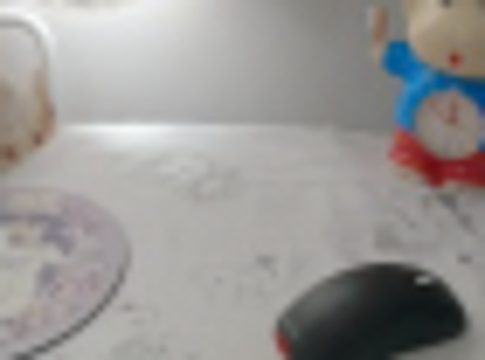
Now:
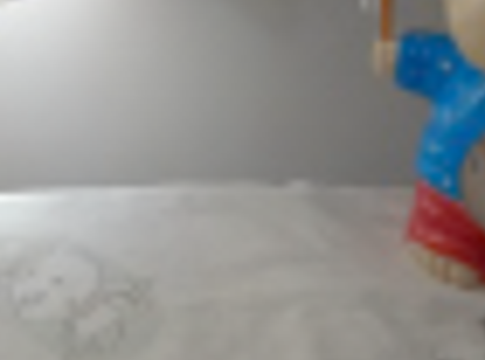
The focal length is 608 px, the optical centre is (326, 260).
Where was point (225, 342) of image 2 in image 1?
[282, 197]
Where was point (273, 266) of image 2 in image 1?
[310, 167]
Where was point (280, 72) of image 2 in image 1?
[320, 61]
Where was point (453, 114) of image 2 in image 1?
[414, 86]
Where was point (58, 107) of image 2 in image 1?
[156, 76]
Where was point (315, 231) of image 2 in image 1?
[335, 153]
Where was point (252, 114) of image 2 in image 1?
[298, 90]
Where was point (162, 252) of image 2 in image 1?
[246, 157]
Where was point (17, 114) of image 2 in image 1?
[123, 79]
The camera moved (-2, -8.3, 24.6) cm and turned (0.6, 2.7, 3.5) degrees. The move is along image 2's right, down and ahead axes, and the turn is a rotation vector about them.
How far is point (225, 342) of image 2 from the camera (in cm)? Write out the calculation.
Same point in image 1: (282, 197)
Lens distortion: small
Without the rotation = (282, 197) rotated by (-0.6, -2.7, -3.5) degrees = (250, 207)
Parallax in y = 207 − 342 = -135 px
Pixels from centre = 207 − 260 = -53 px
Depth = (focal length × move down − pixels from centre × move ahead) ÷ parallax = (608 × (-8.3) − (-53) × 24.6) ÷ (-135) = (-5046.4 − (-1303.8)) ÷ (-135) = -3742.6 ÷ (-135) = 27.7 cm
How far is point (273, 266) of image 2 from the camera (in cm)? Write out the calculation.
Same point in image 1: (310, 167)
Lens distortion: small
Without the rotation = (310, 167) rotated by (-0.6, -2.7, -3.5) degrees = (276, 175)
Parallax in y = 175 − 266 = -91 px
Pixels from centre = 175 − 260 = -85 px
Depth = (focal length × move down − pixels from centre × move ahead) ÷ parallax = (608 × (-8.3) − (-85) × 24.6) ÷ (-91) = (-5046.4 − (-2091)) ÷ (-91) = -2955.4 ÷ (-91) = 32.5 cm
